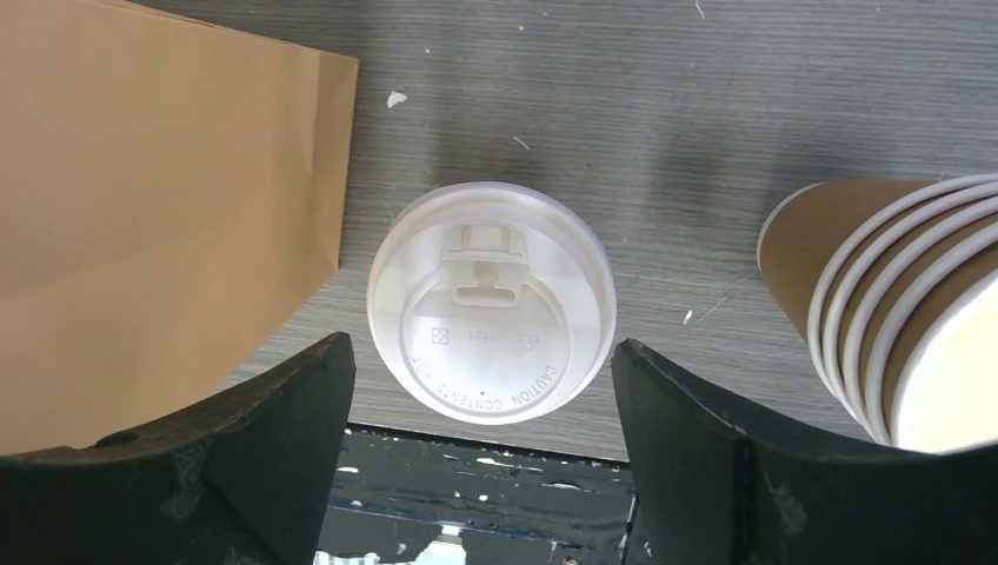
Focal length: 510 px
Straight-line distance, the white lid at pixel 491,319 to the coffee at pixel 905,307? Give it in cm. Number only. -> 11.2
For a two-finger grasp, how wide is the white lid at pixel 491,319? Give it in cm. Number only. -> 8.5
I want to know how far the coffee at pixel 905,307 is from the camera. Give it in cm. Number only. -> 12.3
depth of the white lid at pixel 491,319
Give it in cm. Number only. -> 17.1
